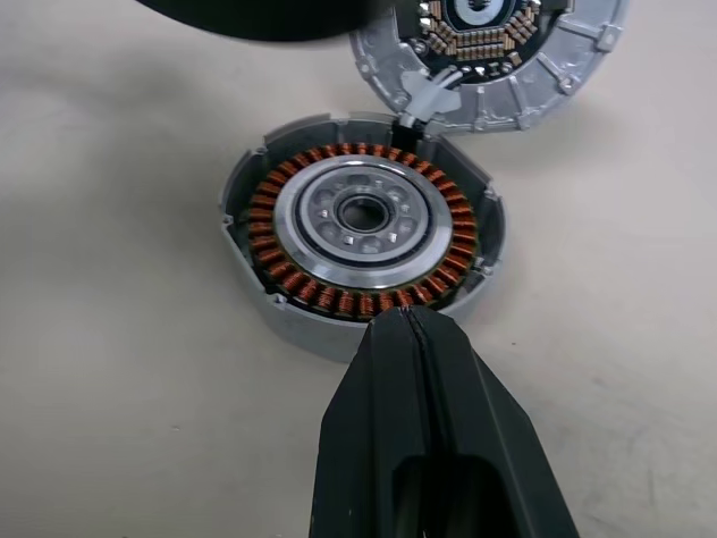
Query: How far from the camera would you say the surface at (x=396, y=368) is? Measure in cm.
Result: 7.0 centimetres.
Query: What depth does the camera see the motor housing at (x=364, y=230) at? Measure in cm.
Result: 14.7 centimetres.
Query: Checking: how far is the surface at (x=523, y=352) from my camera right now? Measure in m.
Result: 0.152 metres.
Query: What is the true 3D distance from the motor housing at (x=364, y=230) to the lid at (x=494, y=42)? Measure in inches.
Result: 3.2 inches.
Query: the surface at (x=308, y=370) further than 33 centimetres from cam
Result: No.
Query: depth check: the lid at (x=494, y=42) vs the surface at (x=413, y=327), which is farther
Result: The lid at (x=494, y=42).
